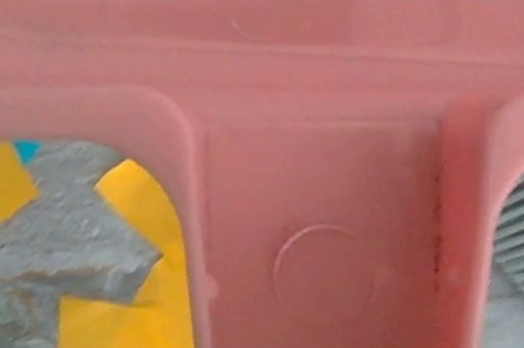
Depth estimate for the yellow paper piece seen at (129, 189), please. I'd estimate 0.355 m.
